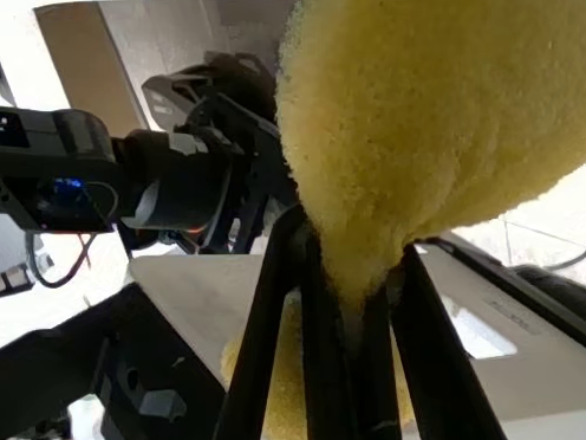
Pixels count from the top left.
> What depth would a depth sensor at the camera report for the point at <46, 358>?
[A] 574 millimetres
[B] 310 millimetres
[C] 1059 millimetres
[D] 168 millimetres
B
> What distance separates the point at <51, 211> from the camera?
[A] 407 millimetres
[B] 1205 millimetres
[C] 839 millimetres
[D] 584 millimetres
D
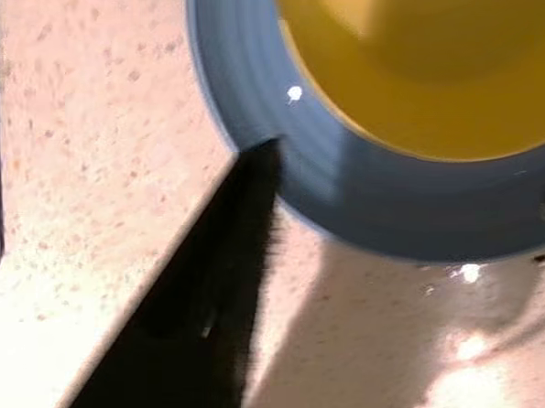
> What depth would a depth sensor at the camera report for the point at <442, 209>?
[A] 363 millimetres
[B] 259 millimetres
B
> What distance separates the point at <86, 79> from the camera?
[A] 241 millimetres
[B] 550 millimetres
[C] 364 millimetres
A
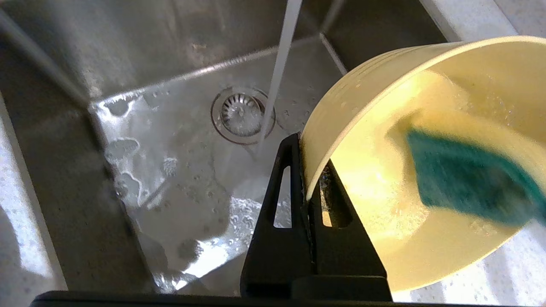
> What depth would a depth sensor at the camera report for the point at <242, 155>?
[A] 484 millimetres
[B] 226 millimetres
A
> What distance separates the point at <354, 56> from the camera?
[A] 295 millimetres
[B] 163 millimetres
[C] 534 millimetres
C
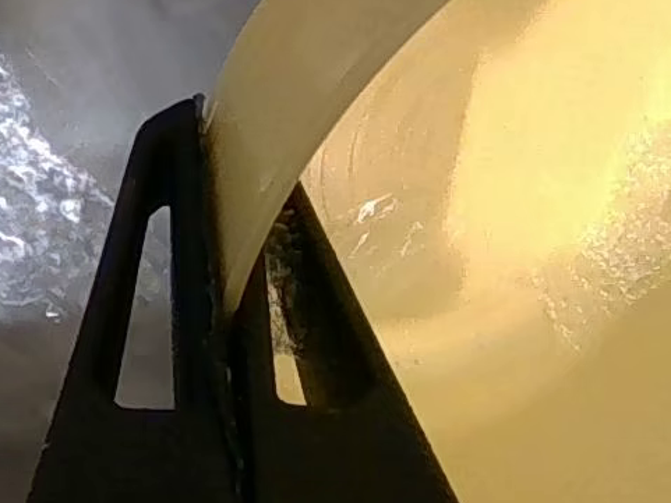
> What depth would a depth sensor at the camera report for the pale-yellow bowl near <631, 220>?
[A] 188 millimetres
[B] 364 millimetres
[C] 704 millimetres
A
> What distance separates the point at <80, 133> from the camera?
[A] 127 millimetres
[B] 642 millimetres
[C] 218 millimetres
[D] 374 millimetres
D
